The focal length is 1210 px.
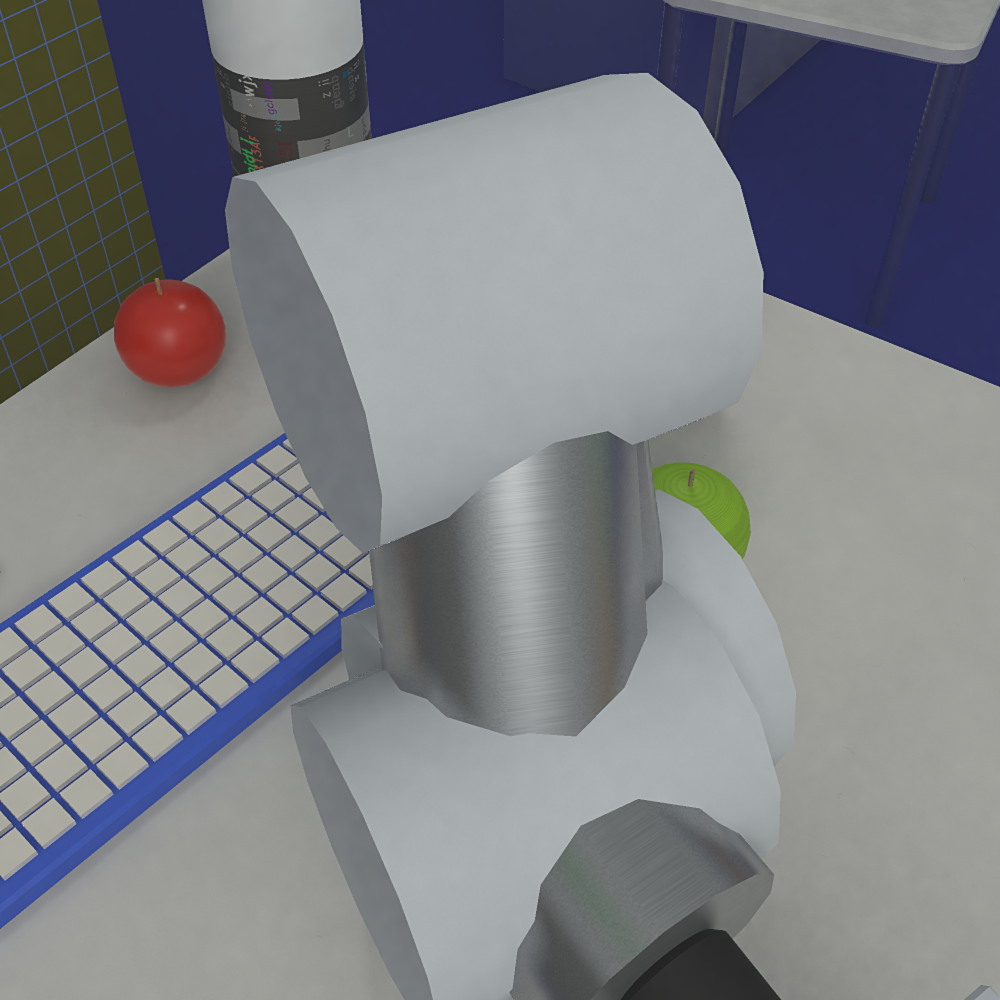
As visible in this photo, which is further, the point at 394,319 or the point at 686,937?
the point at 686,937

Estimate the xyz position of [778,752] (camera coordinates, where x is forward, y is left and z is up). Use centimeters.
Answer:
(40.5, -9.3, -8.5)

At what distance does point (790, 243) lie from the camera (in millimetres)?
2031

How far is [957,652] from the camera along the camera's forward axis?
60.0cm

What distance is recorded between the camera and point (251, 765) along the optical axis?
0.555 m

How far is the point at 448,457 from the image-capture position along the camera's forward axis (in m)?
0.307

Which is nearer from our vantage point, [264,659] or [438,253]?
[438,253]

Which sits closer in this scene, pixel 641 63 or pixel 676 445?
pixel 676 445

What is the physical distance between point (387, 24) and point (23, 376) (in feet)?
5.495

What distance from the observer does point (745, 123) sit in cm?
229.5

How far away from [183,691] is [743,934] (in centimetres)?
27.2

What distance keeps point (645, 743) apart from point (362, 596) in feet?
0.921

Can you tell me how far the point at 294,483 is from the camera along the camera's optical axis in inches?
25.73

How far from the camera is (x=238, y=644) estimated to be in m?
0.581

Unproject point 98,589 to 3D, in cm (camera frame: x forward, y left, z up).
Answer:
(60.3, 20.0, -4.5)

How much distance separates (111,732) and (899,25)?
56.72 inches

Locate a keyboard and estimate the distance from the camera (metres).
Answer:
(162, 660), 0.578 metres

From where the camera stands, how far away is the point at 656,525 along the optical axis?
14.99 inches
